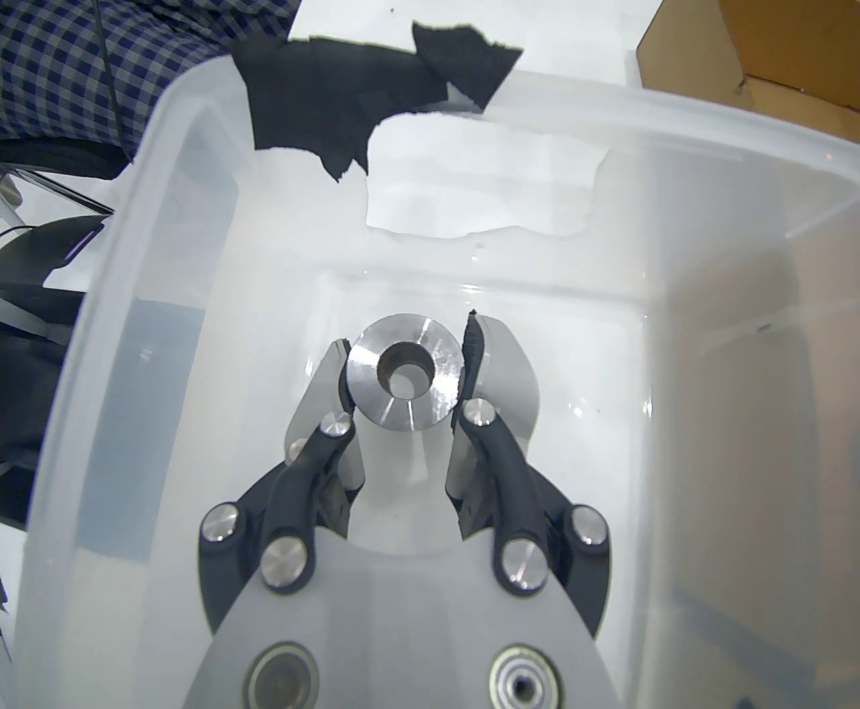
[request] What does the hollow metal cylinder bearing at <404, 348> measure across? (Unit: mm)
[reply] 37 mm
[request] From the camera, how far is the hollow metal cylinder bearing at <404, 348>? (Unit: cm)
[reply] 11.2 cm
